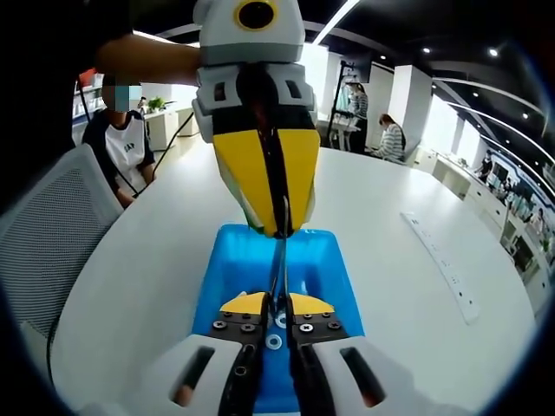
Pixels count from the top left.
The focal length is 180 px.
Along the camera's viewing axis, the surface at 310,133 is 3 in out.
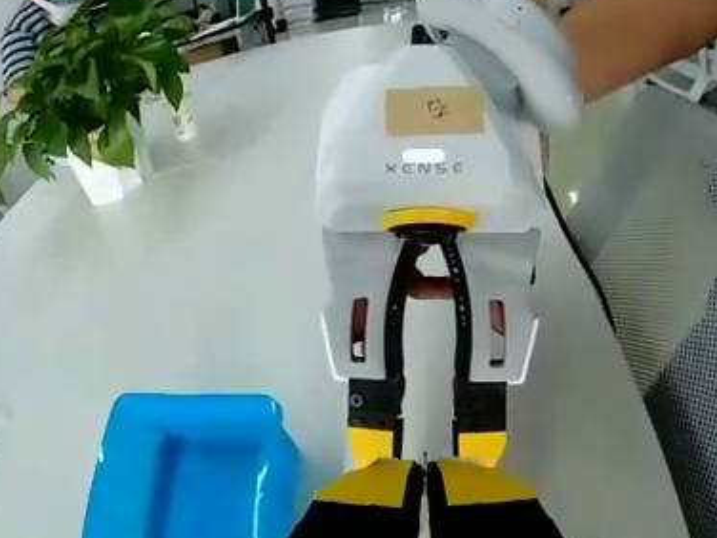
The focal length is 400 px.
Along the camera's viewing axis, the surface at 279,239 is 16 in out.
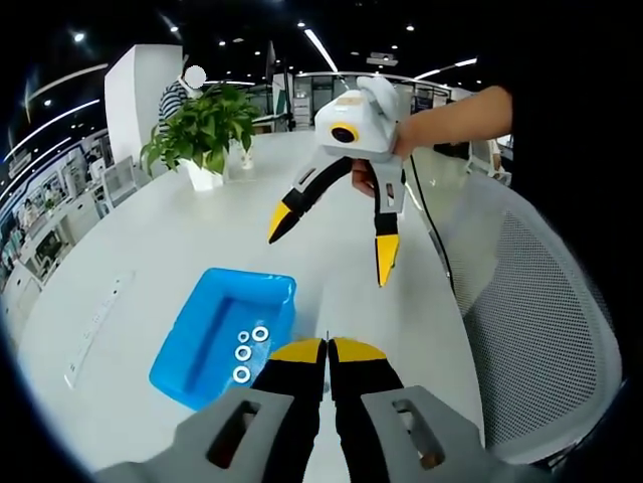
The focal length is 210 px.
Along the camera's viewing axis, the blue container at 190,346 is 7 in out.
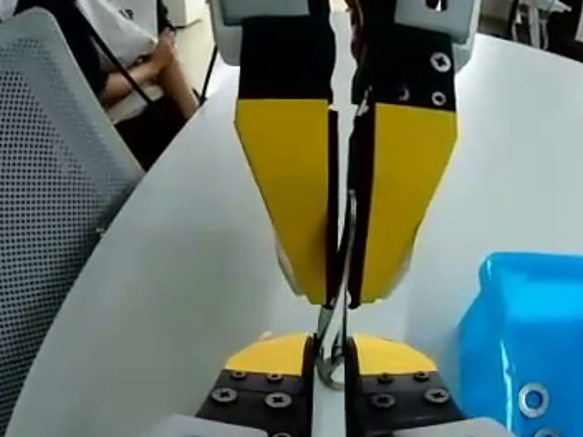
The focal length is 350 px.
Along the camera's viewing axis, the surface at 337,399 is 6 in out.
